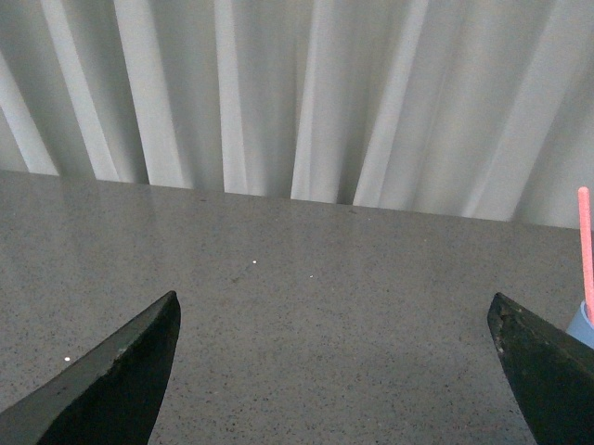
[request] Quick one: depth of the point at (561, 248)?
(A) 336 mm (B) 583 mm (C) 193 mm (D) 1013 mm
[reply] B
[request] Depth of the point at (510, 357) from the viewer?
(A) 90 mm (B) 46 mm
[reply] A
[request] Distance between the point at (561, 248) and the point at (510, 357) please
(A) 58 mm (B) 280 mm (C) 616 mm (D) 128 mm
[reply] C
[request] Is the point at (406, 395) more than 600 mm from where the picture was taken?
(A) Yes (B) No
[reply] B
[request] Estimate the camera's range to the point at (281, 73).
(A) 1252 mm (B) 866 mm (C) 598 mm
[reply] C
